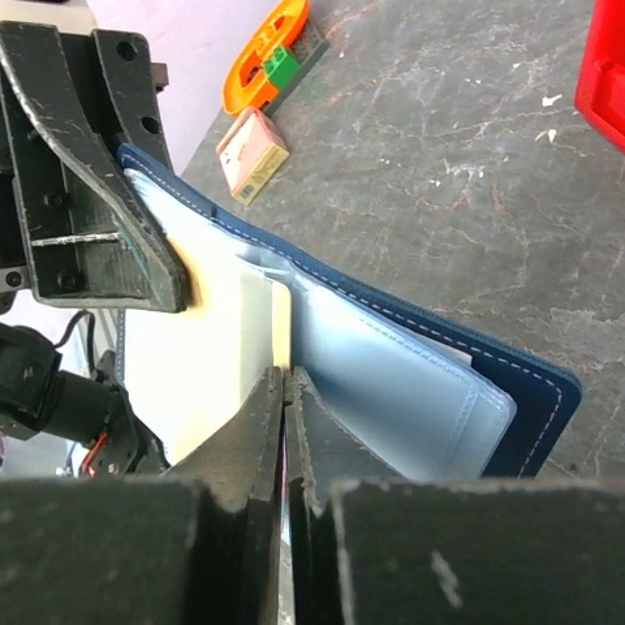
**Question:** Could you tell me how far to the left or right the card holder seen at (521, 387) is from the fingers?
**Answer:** 5.3 centimeters to the right, approximately.

